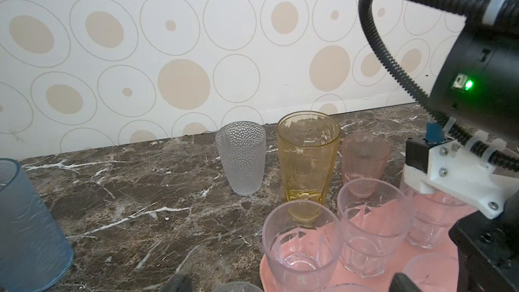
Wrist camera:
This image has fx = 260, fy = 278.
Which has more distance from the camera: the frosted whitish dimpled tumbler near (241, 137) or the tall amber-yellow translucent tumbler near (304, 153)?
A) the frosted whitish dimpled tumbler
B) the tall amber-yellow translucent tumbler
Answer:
A
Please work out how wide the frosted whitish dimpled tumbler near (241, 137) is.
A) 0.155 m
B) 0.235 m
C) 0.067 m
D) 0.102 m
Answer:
C
